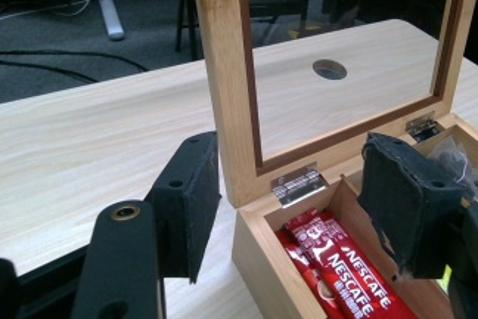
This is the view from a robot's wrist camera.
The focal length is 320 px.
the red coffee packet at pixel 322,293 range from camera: 19.9 cm
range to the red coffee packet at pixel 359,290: 19.2 cm
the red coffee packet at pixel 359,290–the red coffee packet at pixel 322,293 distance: 2.3 cm
